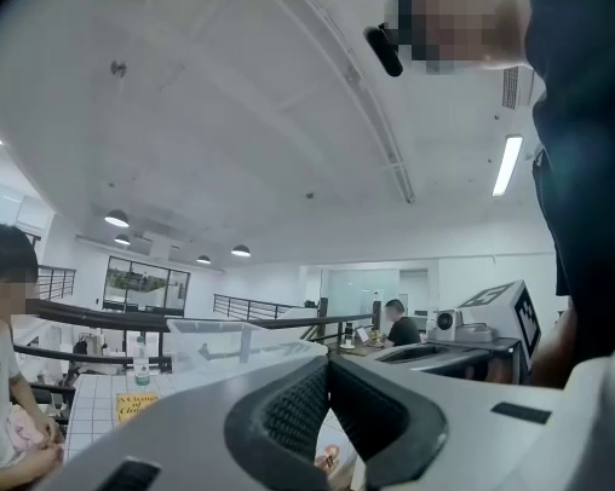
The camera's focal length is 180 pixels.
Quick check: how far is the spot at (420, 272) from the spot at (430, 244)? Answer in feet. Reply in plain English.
Straight-line distance, the spot at (420, 272) to the spot at (430, 244): 8.0 feet.

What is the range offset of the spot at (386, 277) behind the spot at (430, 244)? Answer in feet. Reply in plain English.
The depth of the spot at (386, 277) exceeds that of the spot at (430, 244) by 6.7 feet.

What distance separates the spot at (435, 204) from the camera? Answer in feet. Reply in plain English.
The distance from the camera to the spot at (435, 204) comes out to 10.4 feet.

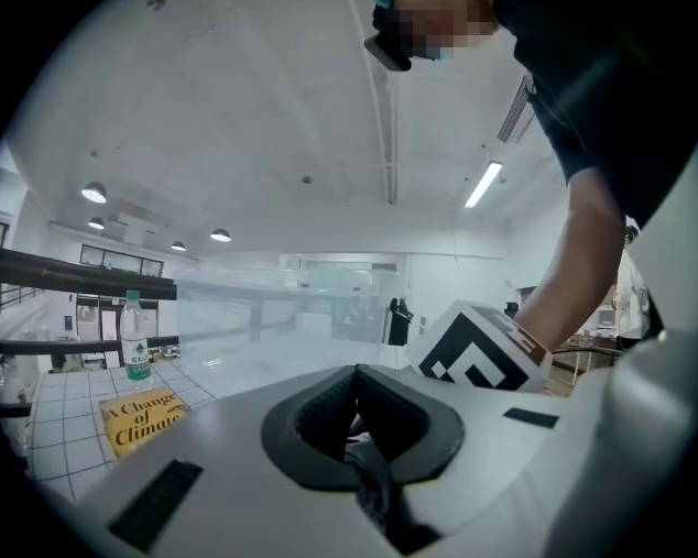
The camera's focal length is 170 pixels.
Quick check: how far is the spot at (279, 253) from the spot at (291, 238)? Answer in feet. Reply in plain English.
Straight-line distance, the spot at (279, 253) to the spot at (291, 238): 2.3 feet.

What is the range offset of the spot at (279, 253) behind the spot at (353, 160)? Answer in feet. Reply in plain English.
The depth of the spot at (279, 253) exceeds that of the spot at (353, 160) by 6.1 feet.

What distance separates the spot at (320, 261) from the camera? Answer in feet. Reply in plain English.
The distance from the camera to the spot at (320, 261) comes out to 18.6 feet.

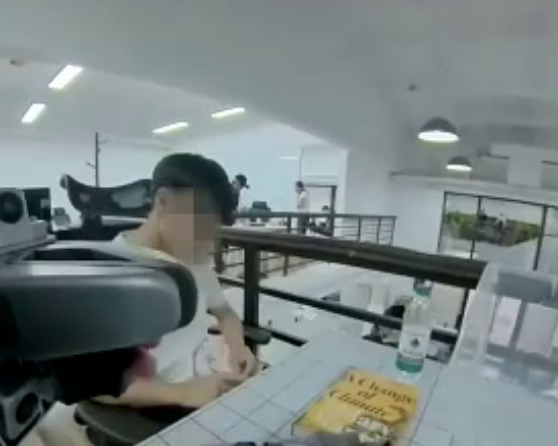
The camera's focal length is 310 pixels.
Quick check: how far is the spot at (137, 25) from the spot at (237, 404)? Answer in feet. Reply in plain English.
Straight-line distance, the spot at (137, 25) to the spot at (237, 404): 9.4 feet.

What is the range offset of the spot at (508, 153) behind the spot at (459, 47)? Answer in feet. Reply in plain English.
The depth of the spot at (508, 153) exceeds that of the spot at (459, 47) by 5.5 feet.

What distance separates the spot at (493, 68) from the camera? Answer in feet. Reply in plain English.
The distance from the camera to the spot at (493, 68) comes out to 13.0 feet.

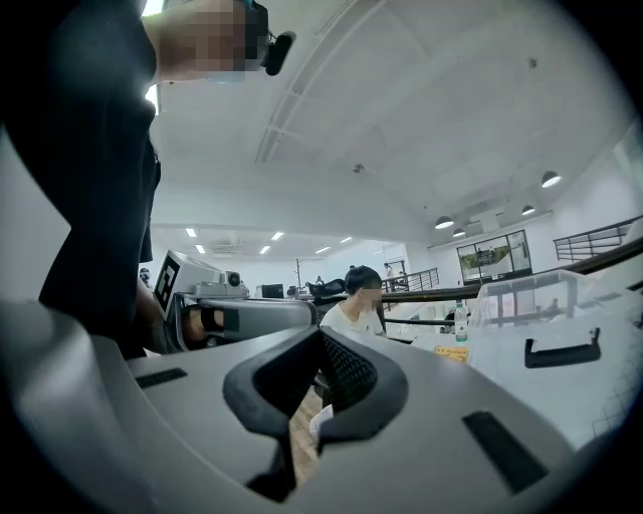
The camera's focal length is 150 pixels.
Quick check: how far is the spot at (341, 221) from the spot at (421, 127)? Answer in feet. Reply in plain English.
Straight-line distance, the spot at (341, 221) to the spot at (421, 127): 8.3 feet.

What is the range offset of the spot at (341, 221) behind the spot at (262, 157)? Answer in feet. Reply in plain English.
The depth of the spot at (341, 221) exceeds that of the spot at (262, 157) by 3.7 feet.

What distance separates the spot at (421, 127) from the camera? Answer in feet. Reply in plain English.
The distance from the camera to the spot at (421, 127) comes out to 6.5 feet.

